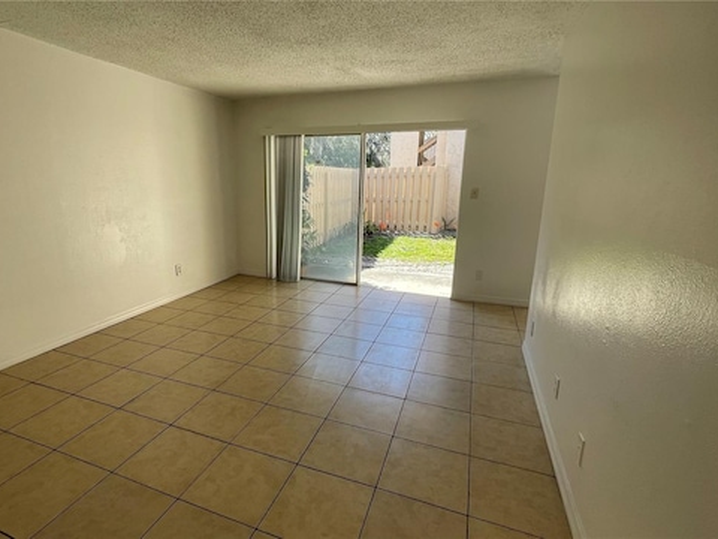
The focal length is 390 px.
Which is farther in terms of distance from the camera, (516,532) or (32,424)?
(32,424)

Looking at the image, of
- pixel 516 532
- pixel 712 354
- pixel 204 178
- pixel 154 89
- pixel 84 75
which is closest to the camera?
pixel 712 354

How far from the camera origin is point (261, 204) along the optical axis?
16.3 ft

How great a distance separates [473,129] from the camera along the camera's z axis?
407cm

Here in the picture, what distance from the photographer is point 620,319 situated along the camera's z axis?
136 cm

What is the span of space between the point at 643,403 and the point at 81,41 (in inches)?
142

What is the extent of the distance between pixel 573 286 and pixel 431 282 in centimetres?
322

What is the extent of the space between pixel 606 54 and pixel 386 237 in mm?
6116

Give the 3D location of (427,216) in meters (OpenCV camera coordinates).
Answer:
(1.32, -1.06, 8.02)

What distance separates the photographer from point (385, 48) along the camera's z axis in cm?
286

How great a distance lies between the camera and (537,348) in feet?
8.83

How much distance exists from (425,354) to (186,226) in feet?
9.59

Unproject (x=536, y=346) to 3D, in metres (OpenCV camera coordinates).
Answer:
(1.17, 0.51, 2.75)

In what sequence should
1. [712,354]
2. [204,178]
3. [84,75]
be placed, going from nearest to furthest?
[712,354]
[84,75]
[204,178]

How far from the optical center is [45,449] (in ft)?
5.90

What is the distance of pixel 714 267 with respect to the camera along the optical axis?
89 centimetres

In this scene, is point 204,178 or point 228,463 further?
point 204,178

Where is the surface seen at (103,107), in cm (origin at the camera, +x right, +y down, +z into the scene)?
(-213, -135, 305)

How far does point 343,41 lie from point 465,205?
7.20ft

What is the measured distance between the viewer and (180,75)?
137 inches

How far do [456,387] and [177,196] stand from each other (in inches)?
130

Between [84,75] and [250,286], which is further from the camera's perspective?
[250,286]

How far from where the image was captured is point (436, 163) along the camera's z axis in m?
8.78
